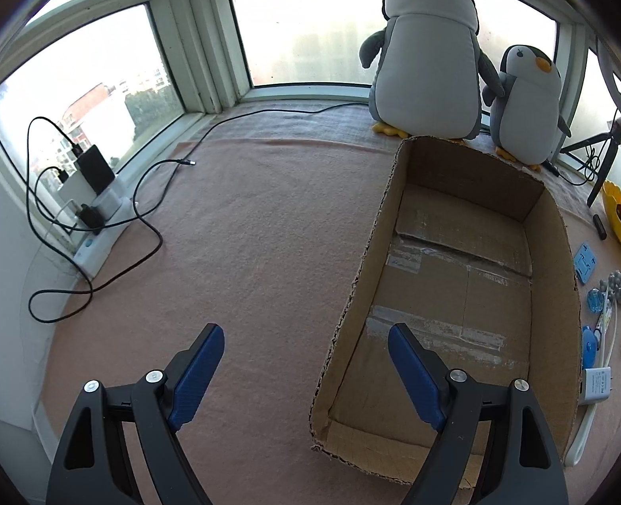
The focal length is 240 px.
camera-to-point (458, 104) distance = 0.250 meters
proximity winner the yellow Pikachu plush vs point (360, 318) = Yellow Pikachu plush not visible
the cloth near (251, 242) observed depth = 0.231 meters
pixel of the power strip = (94, 249)
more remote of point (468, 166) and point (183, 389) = Point (468, 166)
